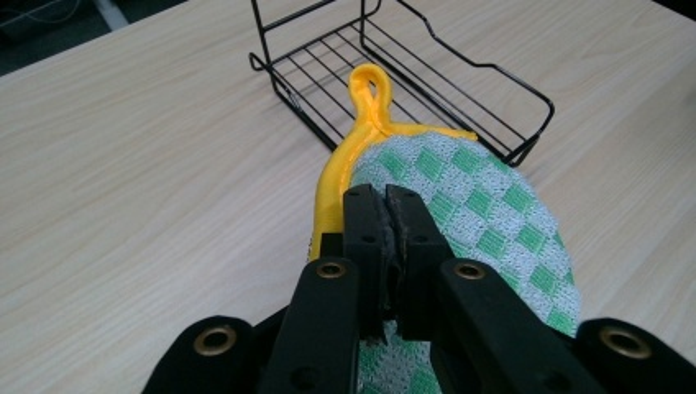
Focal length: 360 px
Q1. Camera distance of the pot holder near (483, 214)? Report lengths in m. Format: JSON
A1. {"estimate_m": 0.140}

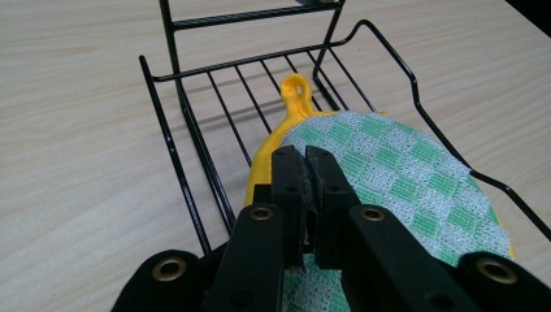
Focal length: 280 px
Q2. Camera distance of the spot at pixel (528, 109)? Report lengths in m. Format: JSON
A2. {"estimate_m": 0.253}

